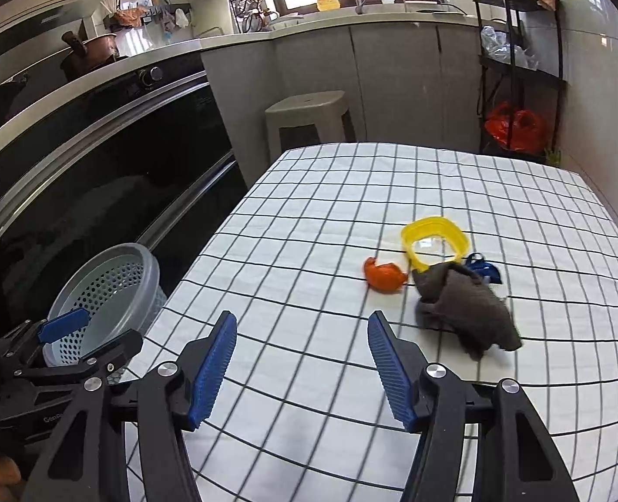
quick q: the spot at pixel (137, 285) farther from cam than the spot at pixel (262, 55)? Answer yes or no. no
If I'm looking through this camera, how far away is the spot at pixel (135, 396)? 6.2 cm
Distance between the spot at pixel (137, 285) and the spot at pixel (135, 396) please 47.1 cm
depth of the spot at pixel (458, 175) 37.9 cm
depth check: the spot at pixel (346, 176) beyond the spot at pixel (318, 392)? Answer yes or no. yes
